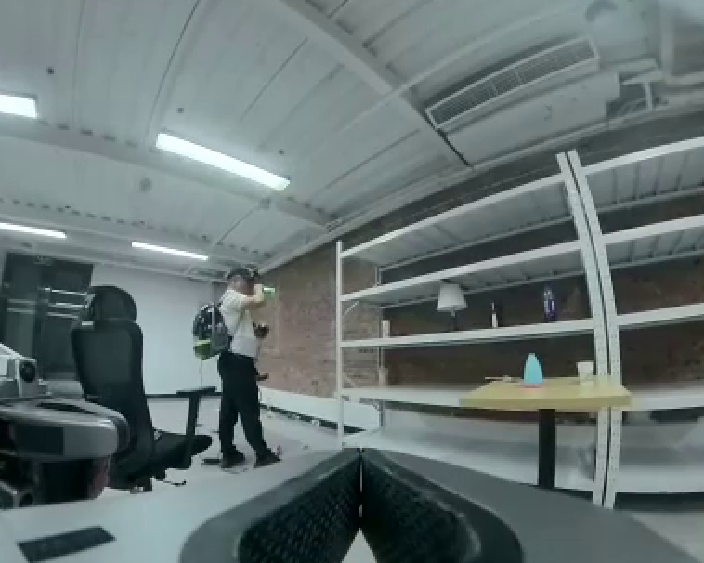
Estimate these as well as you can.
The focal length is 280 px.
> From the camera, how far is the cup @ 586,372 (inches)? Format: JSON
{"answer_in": 34.9}
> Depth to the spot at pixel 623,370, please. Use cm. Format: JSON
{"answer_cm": 135.8}
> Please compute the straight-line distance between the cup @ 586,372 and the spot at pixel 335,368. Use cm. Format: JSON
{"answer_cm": 282.3}
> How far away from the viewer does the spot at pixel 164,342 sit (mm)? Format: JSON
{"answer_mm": 5089}
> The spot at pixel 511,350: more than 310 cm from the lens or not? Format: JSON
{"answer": false}
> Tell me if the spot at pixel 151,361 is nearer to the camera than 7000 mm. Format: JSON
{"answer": true}
